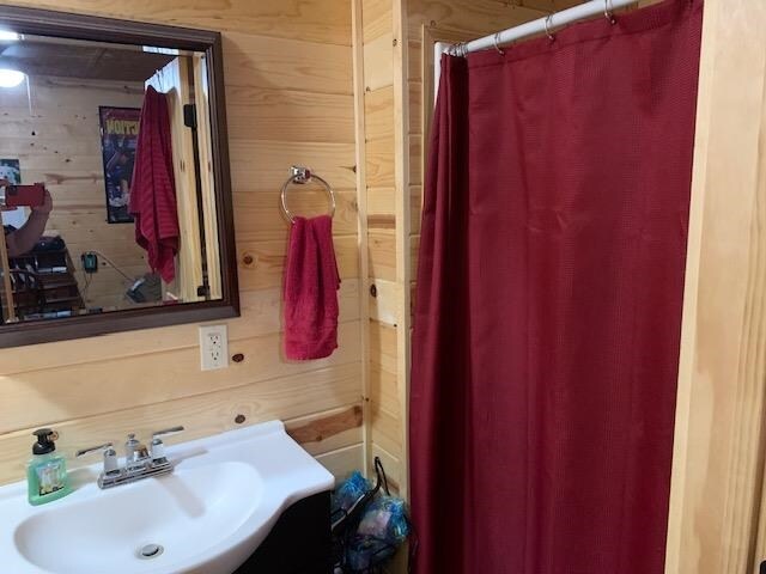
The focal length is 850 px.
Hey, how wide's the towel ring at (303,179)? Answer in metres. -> 0.16 metres
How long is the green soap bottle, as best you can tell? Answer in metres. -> 0.18 metres
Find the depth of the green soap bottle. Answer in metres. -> 2.08 metres
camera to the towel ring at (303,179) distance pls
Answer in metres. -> 2.42 metres
